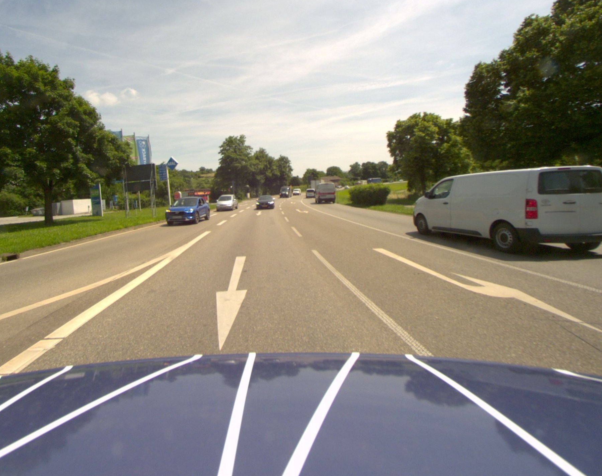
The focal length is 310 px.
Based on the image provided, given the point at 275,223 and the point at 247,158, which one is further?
the point at 247,158

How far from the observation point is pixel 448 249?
9.14m

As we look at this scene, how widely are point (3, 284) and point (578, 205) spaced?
1180cm

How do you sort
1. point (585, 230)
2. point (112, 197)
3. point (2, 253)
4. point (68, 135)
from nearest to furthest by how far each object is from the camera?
point (585, 230) < point (2, 253) < point (68, 135) < point (112, 197)

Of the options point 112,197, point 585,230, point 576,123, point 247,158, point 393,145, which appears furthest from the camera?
point 247,158

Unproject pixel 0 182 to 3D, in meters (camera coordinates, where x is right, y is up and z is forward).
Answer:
(-19.57, 3.45, 16.76)

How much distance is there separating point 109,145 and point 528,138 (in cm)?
2487

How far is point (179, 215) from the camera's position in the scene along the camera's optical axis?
1689 centimetres

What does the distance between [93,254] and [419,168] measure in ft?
97.2

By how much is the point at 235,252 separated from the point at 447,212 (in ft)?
20.4

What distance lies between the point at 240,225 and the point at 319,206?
17.3 m

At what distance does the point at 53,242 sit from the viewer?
35.2ft

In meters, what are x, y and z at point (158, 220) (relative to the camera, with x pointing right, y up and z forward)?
(-9.58, 1.10, 19.17)

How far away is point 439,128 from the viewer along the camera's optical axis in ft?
99.0

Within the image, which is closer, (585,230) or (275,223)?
(585,230)

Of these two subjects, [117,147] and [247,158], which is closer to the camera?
[117,147]

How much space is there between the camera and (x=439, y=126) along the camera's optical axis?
30462 millimetres

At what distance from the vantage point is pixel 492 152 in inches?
652

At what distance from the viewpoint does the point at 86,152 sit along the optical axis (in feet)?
65.1

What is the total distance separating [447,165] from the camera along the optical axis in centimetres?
2924

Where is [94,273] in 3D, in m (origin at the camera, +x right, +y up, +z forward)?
(-5.14, -0.91, 7.00)

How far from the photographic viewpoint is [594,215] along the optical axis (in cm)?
622

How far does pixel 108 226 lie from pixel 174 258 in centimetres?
1081
